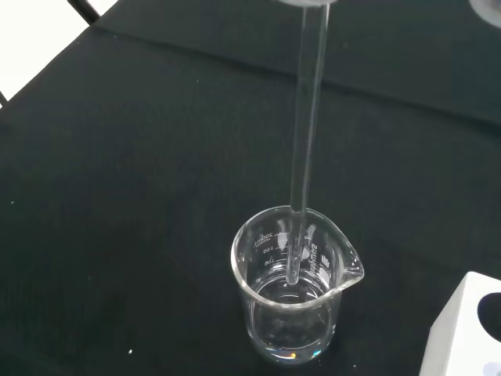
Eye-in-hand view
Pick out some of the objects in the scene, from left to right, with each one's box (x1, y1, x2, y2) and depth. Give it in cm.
- clear glass beaker: [231, 206, 364, 364], 27.2 cm
- white box with hole: [420, 272, 501, 376], 25.2 cm

